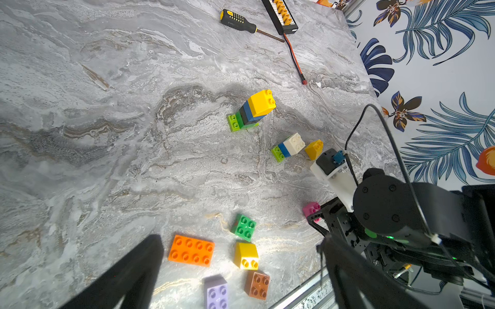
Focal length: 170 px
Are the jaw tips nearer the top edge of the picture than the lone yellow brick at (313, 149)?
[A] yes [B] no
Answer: B
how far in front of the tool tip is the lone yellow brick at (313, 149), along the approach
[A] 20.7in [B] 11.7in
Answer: B
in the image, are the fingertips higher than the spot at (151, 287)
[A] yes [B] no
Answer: A
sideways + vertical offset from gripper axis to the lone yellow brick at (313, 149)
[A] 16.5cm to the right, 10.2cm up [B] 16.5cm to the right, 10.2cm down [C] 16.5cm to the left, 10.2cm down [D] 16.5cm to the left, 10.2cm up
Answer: B
